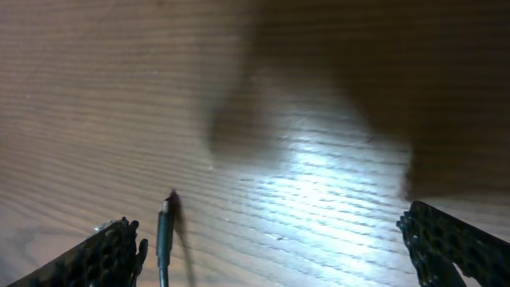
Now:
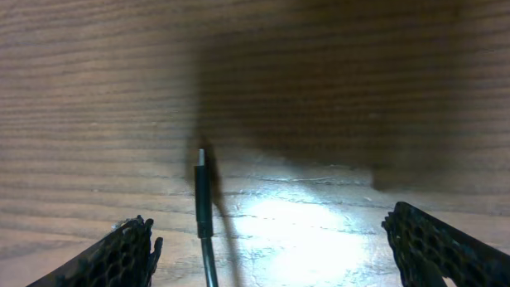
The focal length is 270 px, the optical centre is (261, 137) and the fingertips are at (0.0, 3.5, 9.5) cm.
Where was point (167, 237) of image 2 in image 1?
[153, 239]
